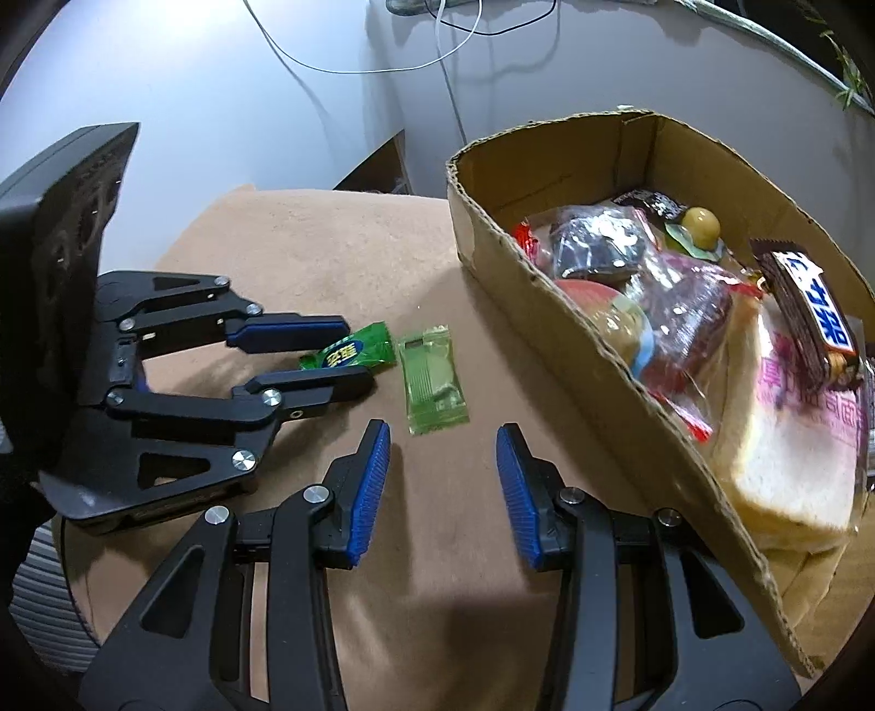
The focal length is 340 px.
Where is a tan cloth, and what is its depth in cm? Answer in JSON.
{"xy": [442, 621], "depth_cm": 9.4}
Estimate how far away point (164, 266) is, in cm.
25.7
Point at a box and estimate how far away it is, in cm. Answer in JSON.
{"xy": [584, 159], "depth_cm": 16.0}
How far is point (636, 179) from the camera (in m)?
0.185
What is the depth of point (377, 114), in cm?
51.1
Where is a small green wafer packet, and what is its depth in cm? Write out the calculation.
Position in the image: (436, 401)
Opposite edges: (405, 385), (455, 374)
Size in the image = √((455 − 405)² + (385 − 374)²) = 51 px
Physical size ≈ 2.2 cm
Depth = focal length × physical size / size in the image = 340 × 2.2 / 51 = 14.7 cm
